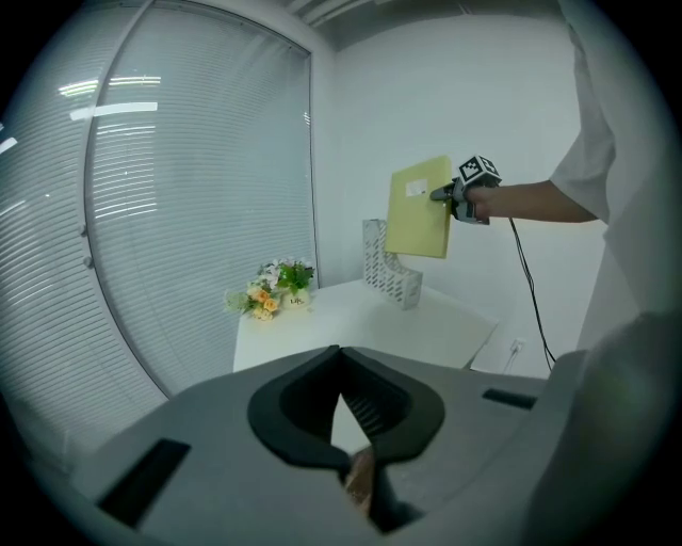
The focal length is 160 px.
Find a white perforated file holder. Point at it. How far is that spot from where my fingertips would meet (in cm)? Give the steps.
Where the fingertips would meet: pixel (352, 344), depth ≈ 11.0 cm
White perforated file holder: pixel (390, 278), depth ≈ 59.1 cm
Ahead = object depth − fingertip depth = 59.1 − 11.0 = 48.1 cm
Right of the fingertips ≈ 17.8 cm
Down from the fingertips ≈ -2.2 cm
Total distance = √(ahead² + right² + down²) = √(48.1² + 17.8² + (-2.2)²) = 51.3 cm
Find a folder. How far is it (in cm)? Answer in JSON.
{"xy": [419, 209], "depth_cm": 47.7}
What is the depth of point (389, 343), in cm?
40.2
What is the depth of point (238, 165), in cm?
58.8
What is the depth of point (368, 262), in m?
0.711
